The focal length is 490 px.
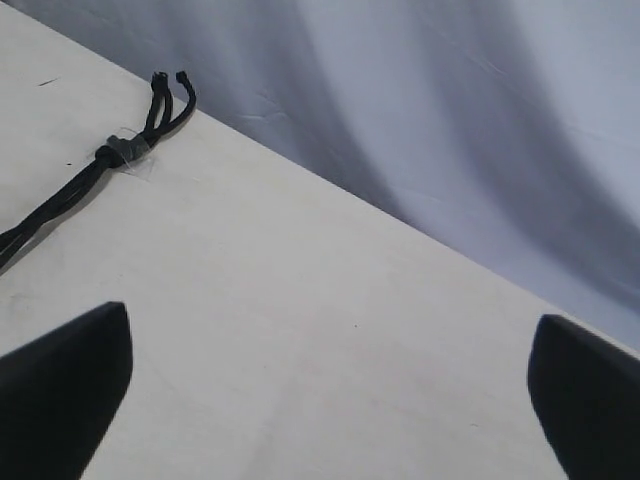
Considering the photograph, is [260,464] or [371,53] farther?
[371,53]

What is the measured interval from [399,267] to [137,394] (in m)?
0.27

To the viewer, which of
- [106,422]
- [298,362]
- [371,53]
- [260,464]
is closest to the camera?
[106,422]

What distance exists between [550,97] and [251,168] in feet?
1.45

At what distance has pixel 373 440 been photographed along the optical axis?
385 millimetres

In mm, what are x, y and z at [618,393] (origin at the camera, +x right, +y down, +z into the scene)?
(54, 31, 89)

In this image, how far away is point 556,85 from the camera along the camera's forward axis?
2.214ft

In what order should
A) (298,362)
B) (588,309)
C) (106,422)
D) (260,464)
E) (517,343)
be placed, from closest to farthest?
(106,422) < (260,464) < (298,362) < (517,343) < (588,309)

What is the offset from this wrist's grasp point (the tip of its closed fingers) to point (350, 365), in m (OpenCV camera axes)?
(0.025, 0.090, 0.298)

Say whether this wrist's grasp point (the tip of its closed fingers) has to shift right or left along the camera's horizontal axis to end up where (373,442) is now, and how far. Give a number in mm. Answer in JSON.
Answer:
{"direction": "right", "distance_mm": 41}

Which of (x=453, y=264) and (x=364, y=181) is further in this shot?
(x=364, y=181)

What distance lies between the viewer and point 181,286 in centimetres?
40.9

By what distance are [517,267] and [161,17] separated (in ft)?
2.48

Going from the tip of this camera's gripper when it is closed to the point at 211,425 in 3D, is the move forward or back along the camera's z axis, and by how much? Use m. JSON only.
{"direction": "forward", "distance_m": 0.232}

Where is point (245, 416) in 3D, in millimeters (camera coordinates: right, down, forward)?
(-54, 145, 363)

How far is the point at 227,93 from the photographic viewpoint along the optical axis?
894 millimetres

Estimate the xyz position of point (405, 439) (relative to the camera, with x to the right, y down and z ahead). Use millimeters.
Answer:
(69, 175, 395)

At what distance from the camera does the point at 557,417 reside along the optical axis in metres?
0.11

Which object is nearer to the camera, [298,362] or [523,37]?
[298,362]

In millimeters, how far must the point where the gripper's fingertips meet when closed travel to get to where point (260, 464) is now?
269

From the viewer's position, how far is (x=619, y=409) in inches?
3.49

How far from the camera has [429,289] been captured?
0.50 m

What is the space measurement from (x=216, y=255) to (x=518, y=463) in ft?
1.02

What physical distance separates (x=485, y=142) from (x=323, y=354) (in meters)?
0.49

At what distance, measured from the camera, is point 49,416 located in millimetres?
89

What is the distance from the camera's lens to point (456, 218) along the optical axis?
881 millimetres

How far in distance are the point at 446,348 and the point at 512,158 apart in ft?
1.37
